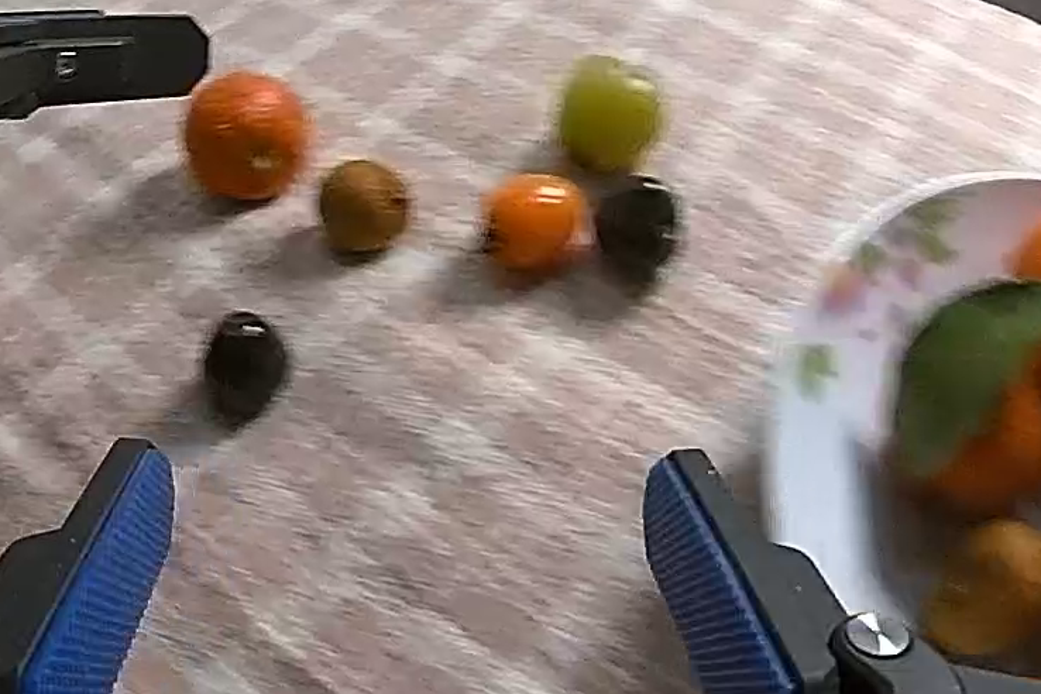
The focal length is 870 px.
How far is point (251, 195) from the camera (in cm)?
26.1
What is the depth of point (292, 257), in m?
0.25
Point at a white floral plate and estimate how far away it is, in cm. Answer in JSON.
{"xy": [940, 240], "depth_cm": 18.8}
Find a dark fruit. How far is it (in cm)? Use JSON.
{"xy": [241, 367], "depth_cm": 20.6}
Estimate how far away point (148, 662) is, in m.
0.17
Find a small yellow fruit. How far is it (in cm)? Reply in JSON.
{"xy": [1002, 590], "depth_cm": 12.6}
